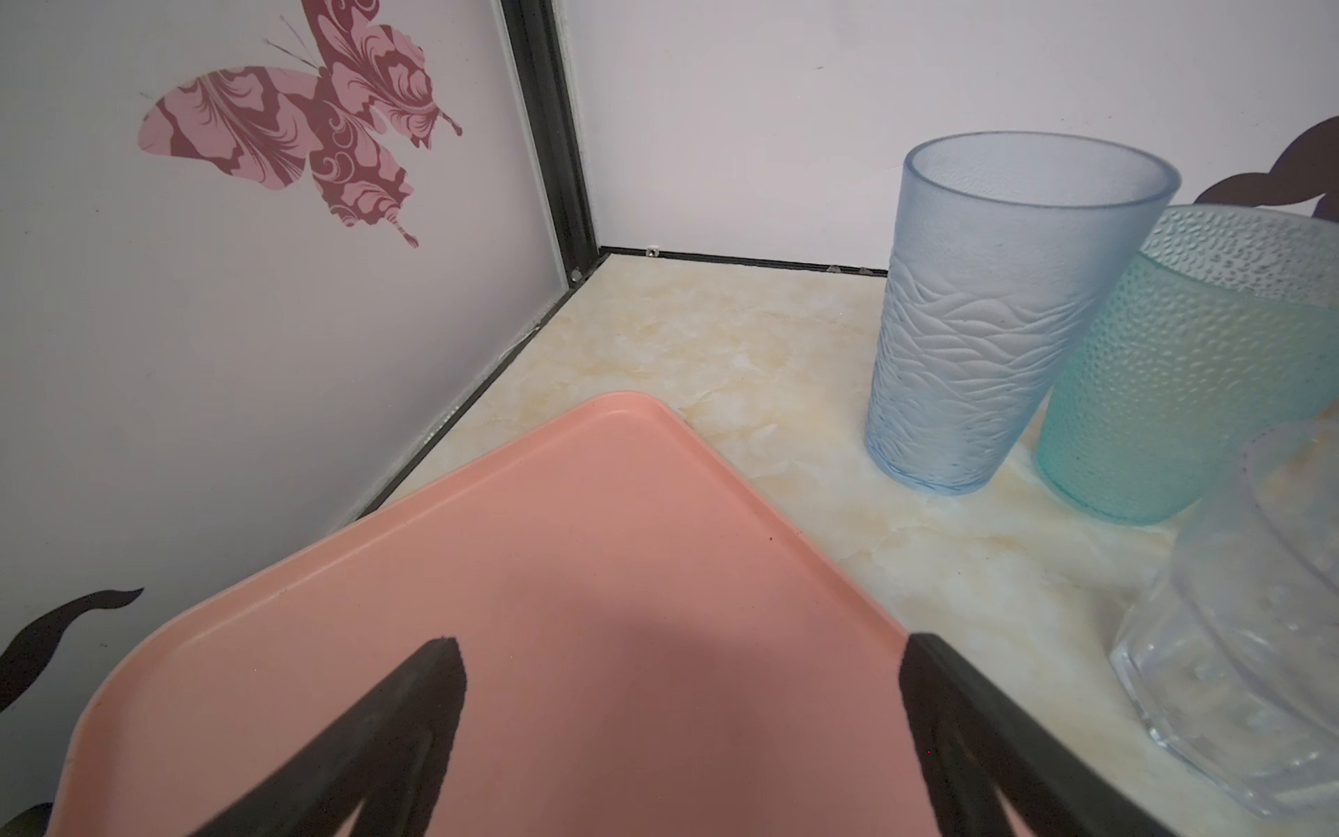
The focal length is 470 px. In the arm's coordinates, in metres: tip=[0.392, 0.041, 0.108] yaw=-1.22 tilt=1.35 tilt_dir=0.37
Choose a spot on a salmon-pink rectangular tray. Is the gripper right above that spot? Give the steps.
Salmon-pink rectangular tray: at (685, 695)
Spot straight below the gripper: (695, 807)
Offset right in the image ≈ -0.002 m
Offset up in the image ≈ 0.033 m
Image right, in the arm's axes = (cos(yaw), sin(yaw)) = (cos(-1.22), sin(-1.22)) = (0.344, -0.939)
Image up, in the arm's axes = (-sin(yaw), cos(yaw)) = (0.939, 0.344)
Move = offset right × image right + offset up × image up = -0.002 × (0.344, -0.939) + 0.033 × (0.939, 0.344) = (0.030, 0.013) m
New position = tip + move = (0.392, 0.041) + (0.030, 0.013) = (0.422, 0.054) m
Length of the move = √(0.030² + 0.013²) = 0.033 m
Lined up (within 0.02 m)? 0.033 ≥ 0.02, so no
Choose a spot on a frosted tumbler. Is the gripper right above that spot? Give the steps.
Frosted tumbler: at (1025, 213)
Spot straight below the gripper: (695, 807)
Offset right in the image ≈ 0.112 m
Offset up in the image ≈ 0.103 m
Image right, in the arm's axes = (cos(yaw), sin(yaw)) = (cos(-1.22), sin(-1.22)) = (0.344, -0.939)
Image up, in the arm's axes = (-sin(yaw), cos(yaw)) = (0.939, 0.344)
Move = offset right × image right + offset up × image up = 0.112 × (0.344, -0.939) + 0.103 × (0.939, 0.344) = (0.135, -0.070) m
New position = tip + move = (0.392, 0.041) + (0.135, -0.070) = (0.527, -0.029) m
Length of the move = √(0.135² + (-0.070)²) = 0.152 m
Lined up (within 0.02 m)? 0.152 ≥ 0.02, so no
